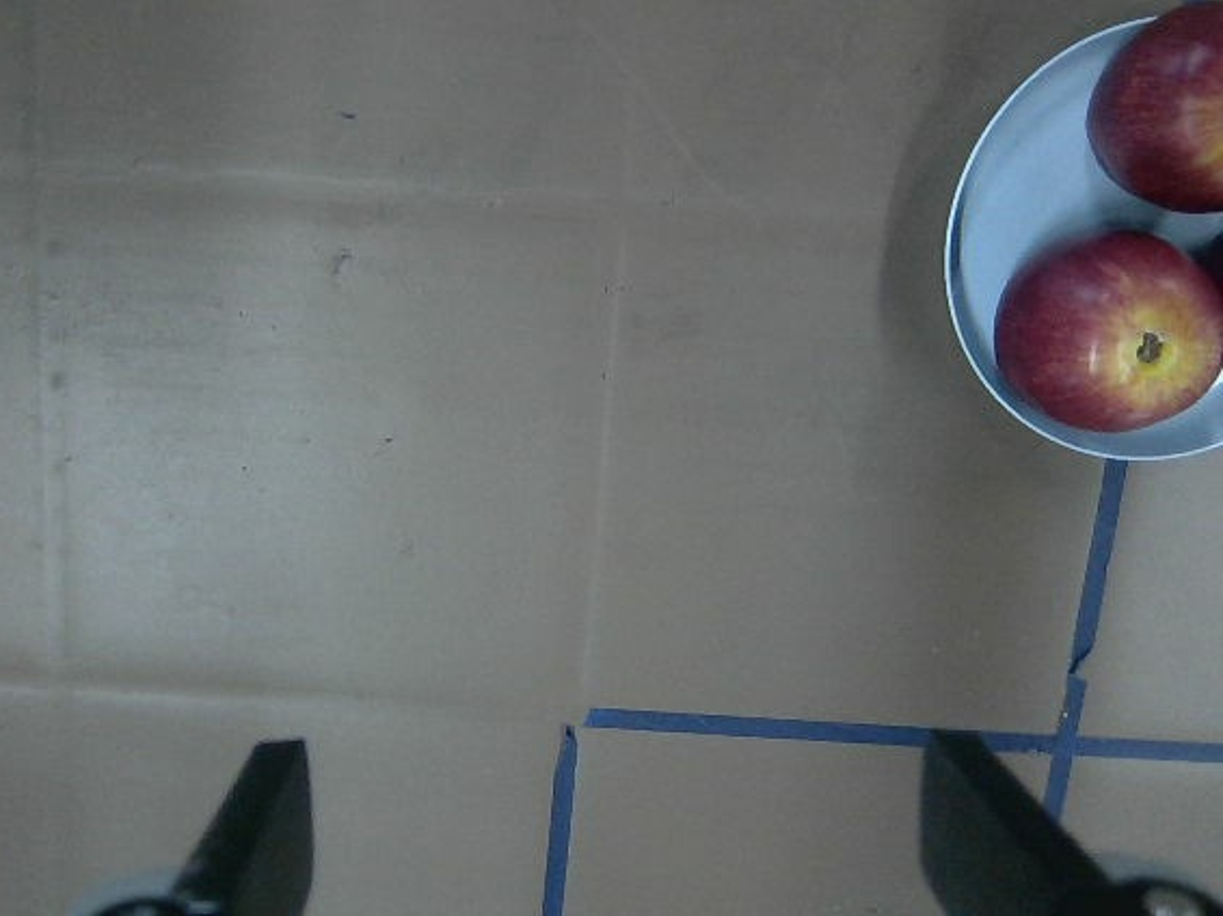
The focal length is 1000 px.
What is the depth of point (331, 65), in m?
0.42
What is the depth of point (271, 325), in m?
0.44
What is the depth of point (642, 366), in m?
0.45
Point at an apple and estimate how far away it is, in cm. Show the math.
Location: (1109, 322)
Opposite edges: (1108, 234), (1108, 430)
Apparent size = 430 - 234 = 196 px
True size ≈ 7.6 cm
Distance = focal length · true size / apparent size = 1000 · 7.6 / 196 = 38.8 cm
